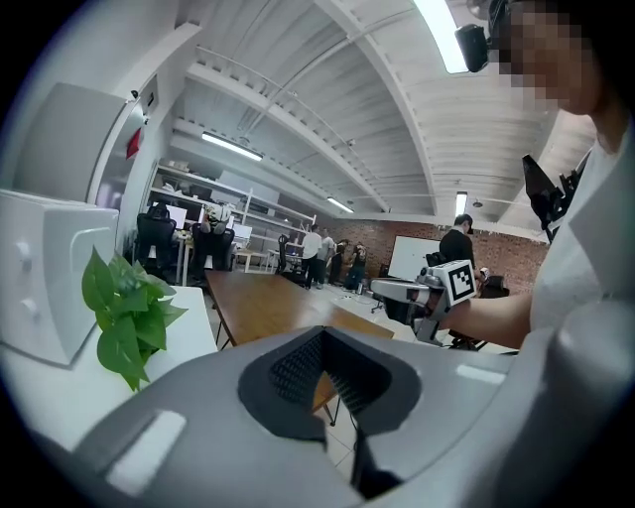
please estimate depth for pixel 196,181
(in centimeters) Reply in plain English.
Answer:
The distance between the lens and pixel 196,181 is 229.0 centimeters.
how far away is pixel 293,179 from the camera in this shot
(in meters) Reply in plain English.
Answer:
Measured from the camera, pixel 293,179 is 3.702 meters away.
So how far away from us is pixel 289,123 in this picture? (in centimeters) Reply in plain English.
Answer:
The estimated depth of pixel 289,123 from the camera is 178.3 centimeters.
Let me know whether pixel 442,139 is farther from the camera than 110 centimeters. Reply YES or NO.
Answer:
YES
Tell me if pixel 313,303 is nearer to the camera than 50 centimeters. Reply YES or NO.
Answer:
NO
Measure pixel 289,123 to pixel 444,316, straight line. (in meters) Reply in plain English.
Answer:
From pixel 289,123 to pixel 444,316 it is 2.652 meters.
